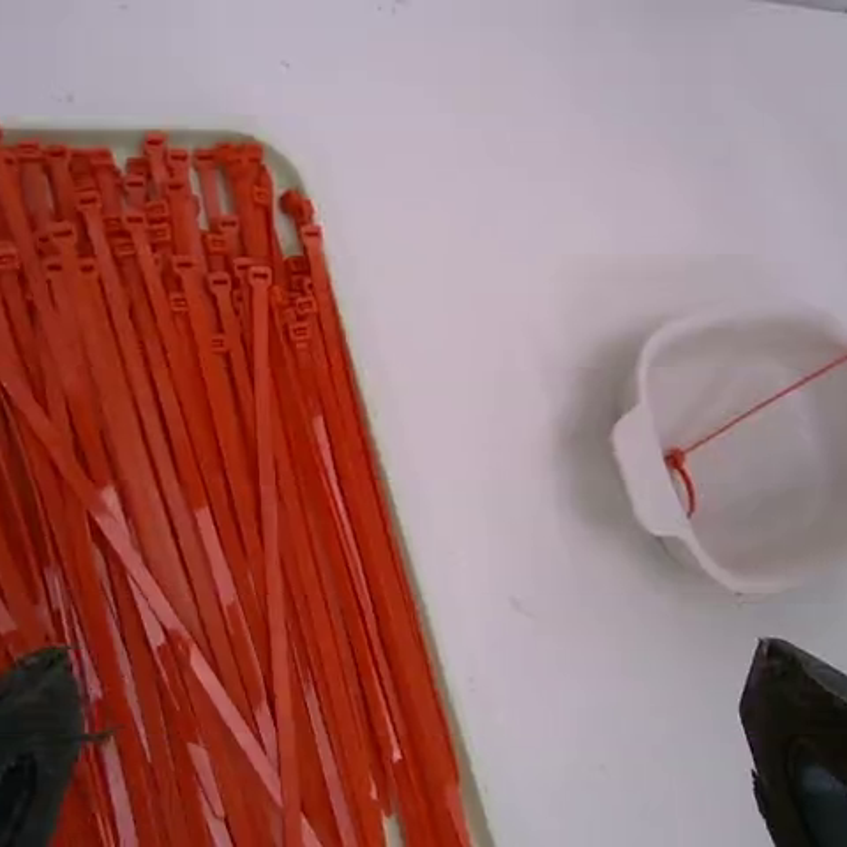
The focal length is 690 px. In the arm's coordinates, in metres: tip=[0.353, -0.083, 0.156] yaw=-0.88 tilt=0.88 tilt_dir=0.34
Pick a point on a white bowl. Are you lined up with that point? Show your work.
White bowl: at (643, 479)
Spot straight below the gripper: (227, 682)
Offset right in the picture: about 0.174 m
Offset up in the picture: about 0.087 m
Picture right, in the arm's axes = (cos(yaw), sin(yaw)) = (cos(-0.88), sin(-0.88)) = (0.637, -0.771)
Picture up, in the arm's axes = (-sin(yaw), cos(yaw)) = (0.771, 0.637)
Move = offset right * picture right + offset up * picture up = 0.174 * (0.637, -0.771) + 0.087 * (0.771, 0.637) = (0.178, -0.079) m
New position = tip + move = (0.353, -0.083) + (0.178, -0.079) = (0.531, -0.162) m
Length of the move = sqrt(0.178^2 + (-0.079)^2) = 0.195 m
Lined up (within 0.02 m)? 0.195 >= 0.02, so no
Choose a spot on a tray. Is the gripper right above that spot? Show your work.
Tray: at (288, 170)
Spot straight below the gripper: (227, 682)
Offset right in the picture: about 0.007 m
Offset up in the picture: about 0.225 m
Picture right, in the arm's axes = (cos(yaw), sin(yaw)) = (cos(-0.88), sin(-0.88)) = (0.637, -0.771)
Picture up, in the arm's axes = (-sin(yaw), cos(yaw)) = (0.771, 0.637)
Move = offset right * picture right + offset up * picture up = 0.007 * (0.637, -0.771) + 0.225 * (0.771, 0.637) = (0.178, 0.138) m
New position = tip + move = (0.353, -0.083) + (0.178, 0.138) = (0.531, 0.055) m
Length of the move = sqrt(0.178^2 + 0.138^2) = 0.225 m
Lined up (within 0.02 m)? 0.225 >= 0.02, so no
